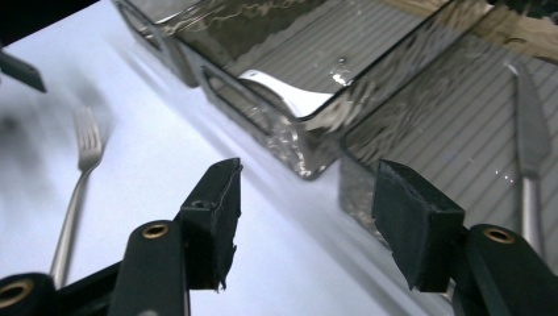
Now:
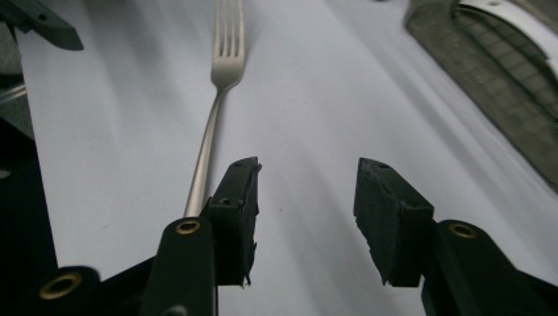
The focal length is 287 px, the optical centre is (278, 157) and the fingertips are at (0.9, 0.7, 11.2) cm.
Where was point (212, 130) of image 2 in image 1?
[75, 202]
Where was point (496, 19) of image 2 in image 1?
[258, 84]
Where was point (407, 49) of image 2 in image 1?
[216, 117]
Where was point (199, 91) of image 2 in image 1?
[68, 178]
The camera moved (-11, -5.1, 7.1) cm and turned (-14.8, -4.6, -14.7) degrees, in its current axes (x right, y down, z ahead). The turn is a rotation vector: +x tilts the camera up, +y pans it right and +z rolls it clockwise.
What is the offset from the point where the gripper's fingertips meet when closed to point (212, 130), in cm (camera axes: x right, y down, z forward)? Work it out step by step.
Match in image 1: (75, 202)
Lens distortion: small
Corrected for the turn = (75, 202) rotated by (14.8, 4.6, 14.7) degrees = (110, 79)
Disparity in x = 110 - 212 = -102 px
Pixels from centre = 110 - 278 = -168 px
Depth = (focal length * move right - pixels from centre * move ahead) / disparity = (287 * (-11) - (-168) * 7.1) / (-102) = (-3157 - (-1192.8)) / (-102) = -1964.2 / (-102) = 19.3 cm
Right of the camera = (x - centre x) * depth / focal length = (212 - 278) * 19.3 / 287 = -4.4 cm
Down from the camera = (y - centre y) * depth / focal length = (130 - 157) * 19.3 / 287 = -1.8 cm
Offset = (right, down, depth) - fingertips = (-4.4, -1.8, 19.3) - (0.9, 0.7, 11.2) = (-5.3, -2.5, 8.1) cm
Is that point where the fingertips would close? no
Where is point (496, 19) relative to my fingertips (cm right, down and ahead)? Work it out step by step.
Match in image 1: (258, 84)
Lens distortion: small
Corrected for the turn = (258, 84) rotated by (14.8, 4.6, 14.7) degrees = (312, -2)
Disparity in x = 312 - 496 = -184 px
Pixels from centre = 312 - 278 = 34 px
Depth = (focal length * move right - pixels from centre * move ahead) / disparity = (287 * (-11) - 34 * 7.1) / (-184) = (-3157 - 241.4) / (-184) = -3398.4 / (-184) = 18.5 cm
Right of the camera: about 14.2 cm
Down from the camera: about -9.0 cm
Offset = (right, down, depth) - fingertips = (14.2, -9.0, 18.5) - (0.9, 0.7, 11.2) = (13.3, -9.7, 7.3) cm
Is that point where the fingertips would close? no
